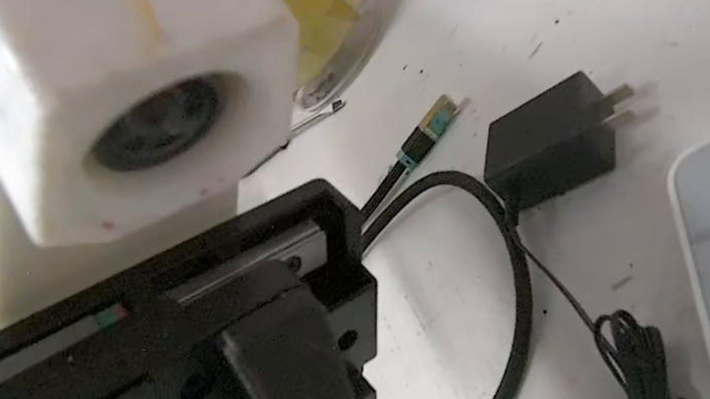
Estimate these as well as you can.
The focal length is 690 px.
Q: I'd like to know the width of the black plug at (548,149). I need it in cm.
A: My estimate is 4.0 cm.
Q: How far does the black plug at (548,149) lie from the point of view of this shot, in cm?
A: 27.3 cm.
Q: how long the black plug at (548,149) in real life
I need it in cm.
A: Looks like 5.9 cm.
